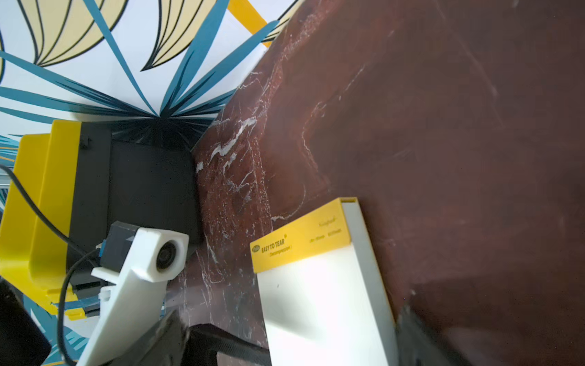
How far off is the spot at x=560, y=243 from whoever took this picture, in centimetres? 6.3
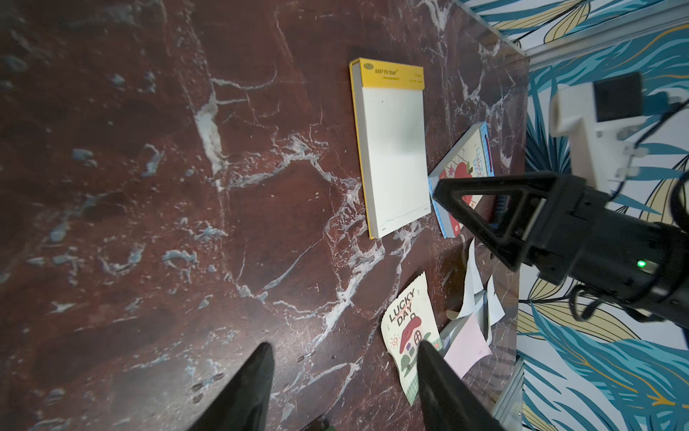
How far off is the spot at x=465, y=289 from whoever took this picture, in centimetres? 36.3
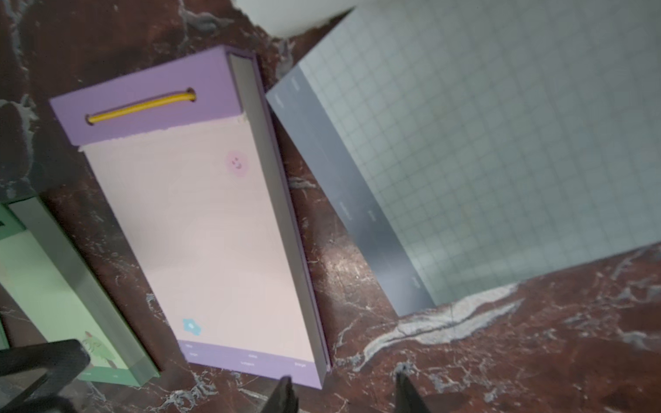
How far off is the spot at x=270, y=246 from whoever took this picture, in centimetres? 12.0
